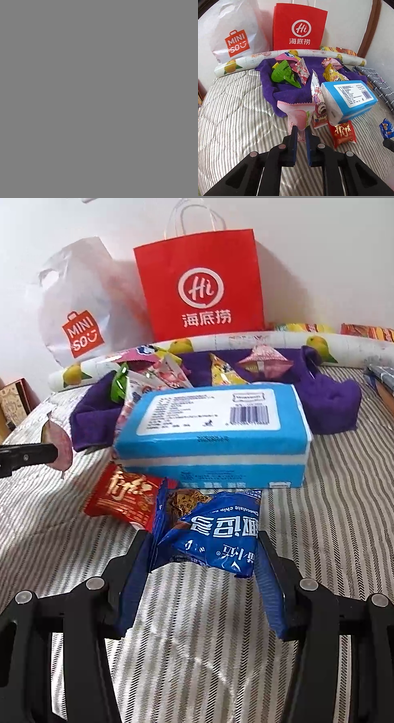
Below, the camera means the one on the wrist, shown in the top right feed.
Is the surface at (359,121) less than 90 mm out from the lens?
nope
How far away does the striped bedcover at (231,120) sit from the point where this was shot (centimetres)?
about 17.3 cm
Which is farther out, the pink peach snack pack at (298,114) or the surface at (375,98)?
the surface at (375,98)
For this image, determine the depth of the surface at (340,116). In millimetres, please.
about 150 mm
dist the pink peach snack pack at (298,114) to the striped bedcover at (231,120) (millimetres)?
about 168 mm
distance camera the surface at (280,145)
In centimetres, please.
about 7.6 cm
